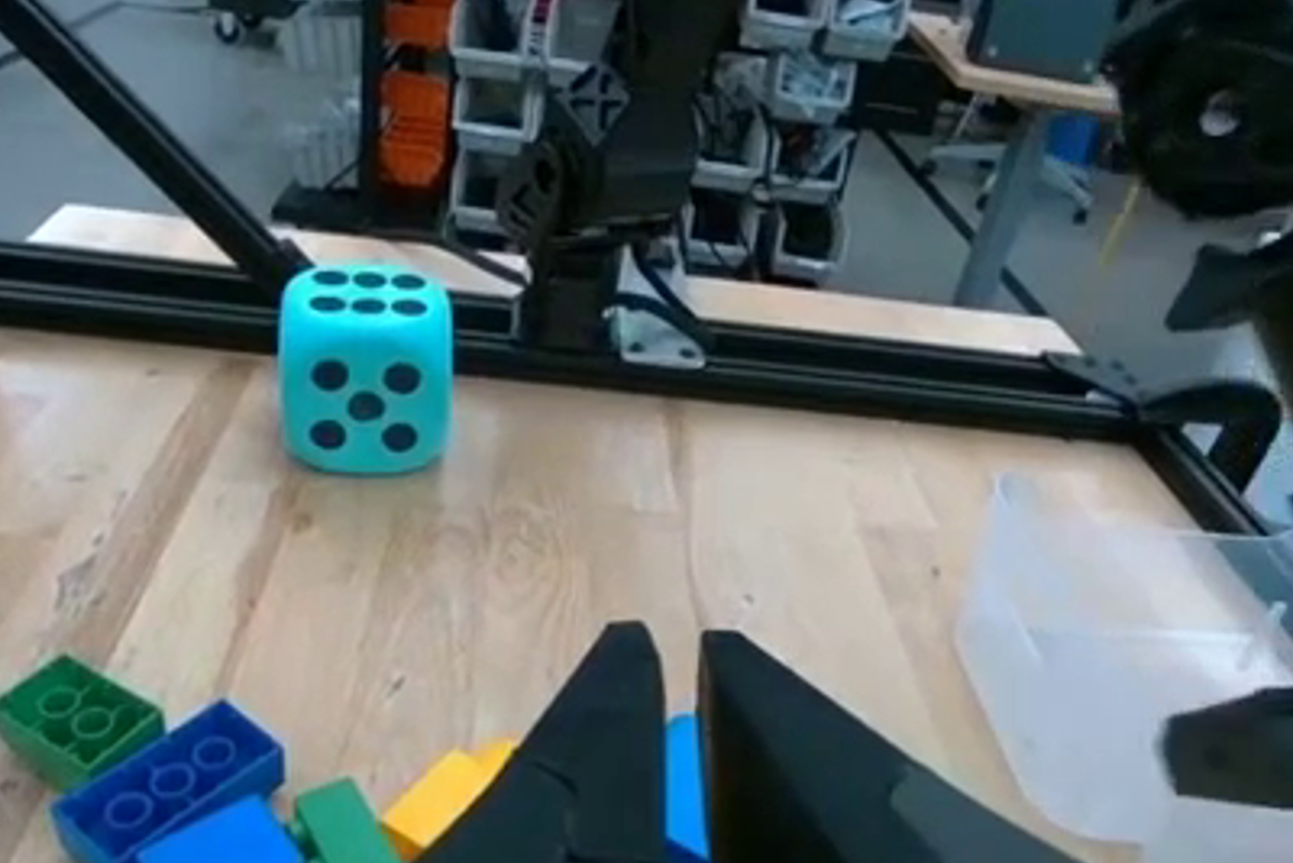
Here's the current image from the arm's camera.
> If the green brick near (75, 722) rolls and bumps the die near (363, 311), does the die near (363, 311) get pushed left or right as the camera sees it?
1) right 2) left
1
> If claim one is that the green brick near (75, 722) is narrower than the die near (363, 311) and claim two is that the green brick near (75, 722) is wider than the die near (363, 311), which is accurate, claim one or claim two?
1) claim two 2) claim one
2
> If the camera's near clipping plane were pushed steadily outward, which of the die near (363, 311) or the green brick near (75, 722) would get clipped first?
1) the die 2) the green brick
2
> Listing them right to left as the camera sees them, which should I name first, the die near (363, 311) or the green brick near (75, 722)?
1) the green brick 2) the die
2
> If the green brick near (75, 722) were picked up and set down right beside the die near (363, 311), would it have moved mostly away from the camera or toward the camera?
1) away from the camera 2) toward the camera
1
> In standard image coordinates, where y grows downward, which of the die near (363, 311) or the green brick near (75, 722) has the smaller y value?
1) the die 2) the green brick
1
